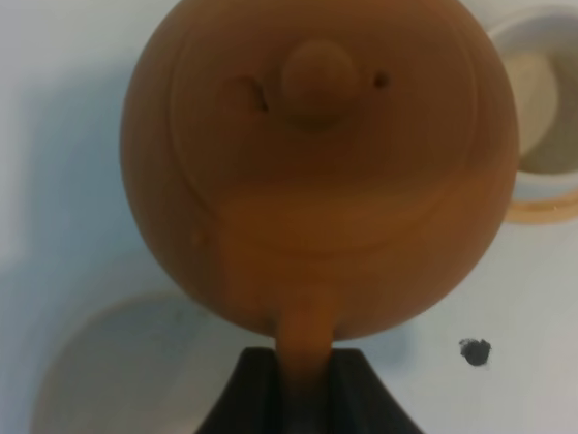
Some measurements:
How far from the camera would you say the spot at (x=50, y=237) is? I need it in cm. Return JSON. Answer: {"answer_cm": 25.8}
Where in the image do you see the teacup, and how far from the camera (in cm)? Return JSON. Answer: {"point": [566, 94], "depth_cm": 21.4}
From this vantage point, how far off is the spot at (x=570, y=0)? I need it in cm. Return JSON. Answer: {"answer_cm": 22.5}
